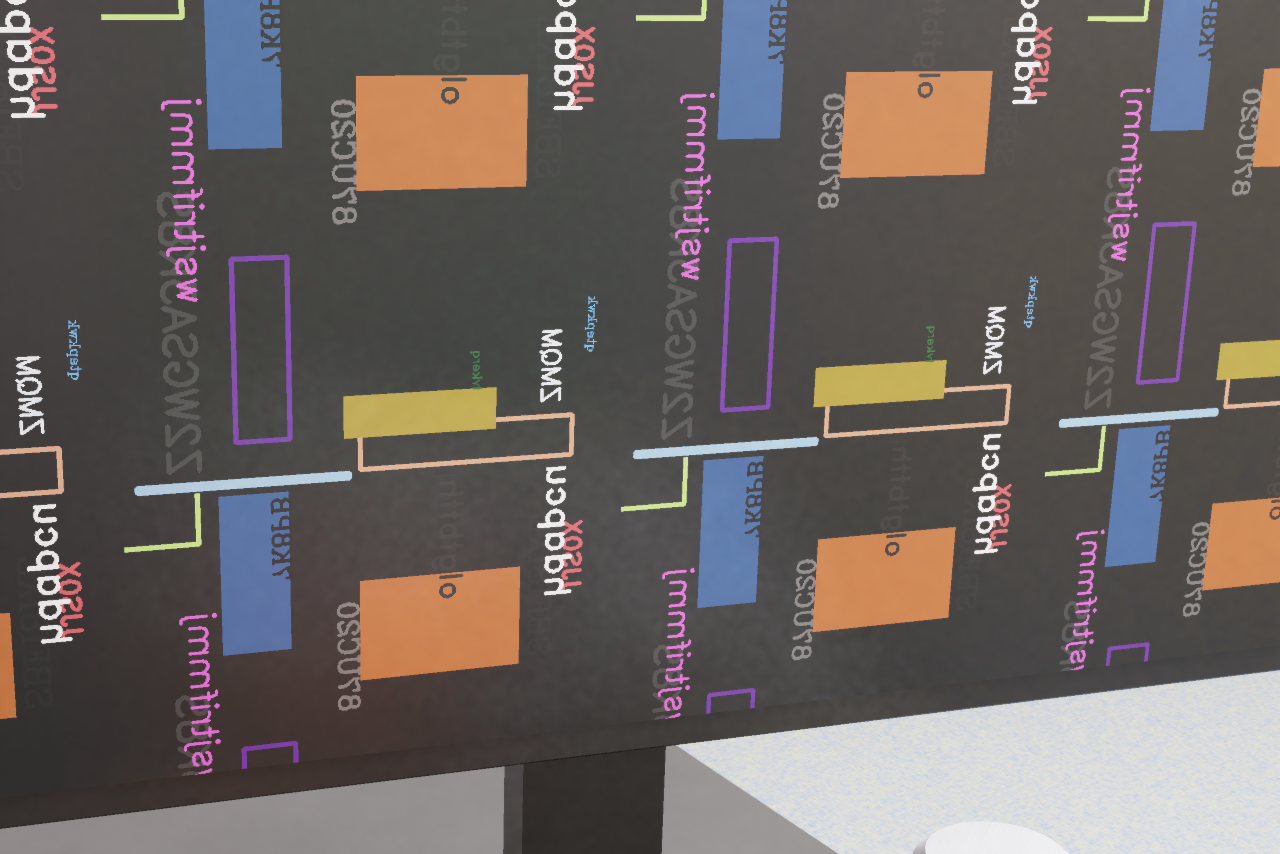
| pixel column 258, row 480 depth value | 26 inches |
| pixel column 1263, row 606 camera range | 32 inches |
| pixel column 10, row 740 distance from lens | 26 inches |
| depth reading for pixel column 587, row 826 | 29 inches |
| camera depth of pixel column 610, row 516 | 28 inches |
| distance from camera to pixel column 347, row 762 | 27 inches |
